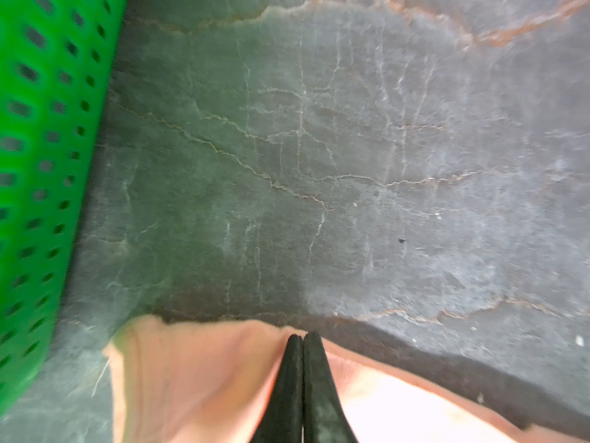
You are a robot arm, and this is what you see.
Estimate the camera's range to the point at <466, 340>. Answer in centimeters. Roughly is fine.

11 cm.

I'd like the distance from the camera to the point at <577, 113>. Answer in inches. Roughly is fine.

4 in.

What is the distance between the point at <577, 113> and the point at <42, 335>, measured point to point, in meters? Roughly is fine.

0.24 m.

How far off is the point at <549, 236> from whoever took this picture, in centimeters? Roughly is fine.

11 cm.

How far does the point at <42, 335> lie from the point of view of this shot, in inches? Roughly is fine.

4 in.

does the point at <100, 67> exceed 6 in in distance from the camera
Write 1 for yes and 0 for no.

0

